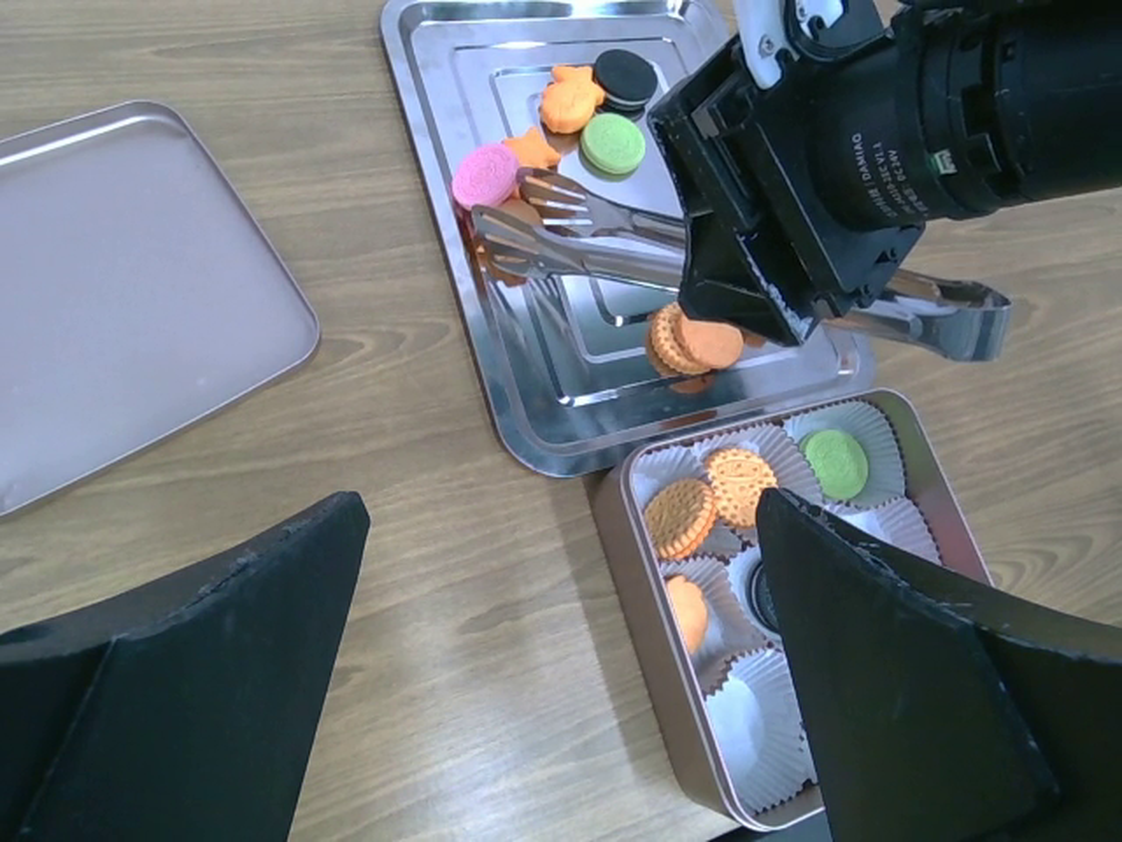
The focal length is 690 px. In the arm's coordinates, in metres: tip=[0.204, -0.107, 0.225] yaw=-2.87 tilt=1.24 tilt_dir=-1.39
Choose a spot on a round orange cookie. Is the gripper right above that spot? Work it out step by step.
Round orange cookie: pixel (679, 516)
Spot straight below the gripper: (465, 603)
Gap right in the image: about 0.107 m
Gap up in the image: about 0.043 m
Image right, in the arm's axes = (cos(yaw), sin(yaw)) = (cos(-2.87), sin(-2.87)) = (-0.963, -0.268)
Image up, in the arm's axes = (-sin(yaw), cos(yaw)) = (0.268, -0.963)
Move = gap right * image right + gap up * image up = 0.107 * (-0.963, -0.268) + 0.043 * (0.268, -0.963) = (-0.092, -0.070) m
Target = tip + move = (0.204, -0.107) + (-0.092, -0.070) = (0.112, -0.177) m
Length of the move = sqrt((-0.092)^2 + (-0.070)^2) = 0.116 m
Lined up (within 0.02 m)? 0.116 >= 0.02, so no
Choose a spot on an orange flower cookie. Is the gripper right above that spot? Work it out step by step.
Orange flower cookie: pixel (570, 100)
Spot straight below the gripper: (465, 603)
Gap right in the image: about 0.053 m
Gap up in the image: about 0.322 m
Image right, in the arm's axes = (cos(yaw), sin(yaw)) = (cos(-2.87), sin(-2.87)) = (-0.963, -0.268)
Image up, in the arm's axes = (-sin(yaw), cos(yaw)) = (0.268, -0.963)
Move = gap right * image right + gap up * image up = 0.053 * (-0.963, -0.268) + 0.322 * (0.268, -0.963) = (0.035, -0.324) m
Target = tip + move = (0.204, -0.107) + (0.035, -0.324) = (0.239, -0.431) m
Length of the move = sqrt(0.035^2 + (-0.324)^2) = 0.326 m
Lined up (within 0.02 m)? 0.326 >= 0.02, so no
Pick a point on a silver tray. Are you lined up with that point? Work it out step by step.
Silver tray: pixel (574, 393)
Spot straight below the gripper: (465, 603)
Gap right in the image: about 0.059 m
Gap up in the image: about 0.122 m
Image right, in the arm's axes = (cos(yaw), sin(yaw)) = (cos(-2.87), sin(-2.87)) = (-0.963, -0.268)
Image up, in the arm's axes = (-sin(yaw), cos(yaw)) = (0.268, -0.963)
Move = gap right * image right + gap up * image up = 0.059 * (-0.963, -0.268) + 0.122 * (0.268, -0.963) = (-0.024, -0.133) m
Target = tip + move = (0.204, -0.107) + (-0.024, -0.133) = (0.180, -0.240) m
Length of the move = sqrt((-0.024)^2 + (-0.133)^2) = 0.135 m
Lined up (within 0.02 m)? 0.135 >= 0.02, so no
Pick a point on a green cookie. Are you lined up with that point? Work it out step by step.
Green cookie: pixel (835, 455)
Spot straight below the gripper: (465, 603)
Gap right in the image: about 0.222 m
Gap up in the image: about 0.091 m
Image right, in the arm's axes = (cos(yaw), sin(yaw)) = (cos(-2.87), sin(-2.87)) = (-0.963, -0.268)
Image up, in the arm's axes = (-sin(yaw), cos(yaw)) = (0.268, -0.963)
Move = gap right * image right + gap up * image up = 0.222 * (-0.963, -0.268) + 0.091 * (0.268, -0.963) = (-0.189, -0.147) m
Target = tip + move = (0.204, -0.107) + (-0.189, -0.147) = (0.015, -0.254) m
Length of the move = sqrt((-0.189)^2 + (-0.147)^2) = 0.239 m
Lined up (within 0.02 m)? 0.239 >= 0.02, so no
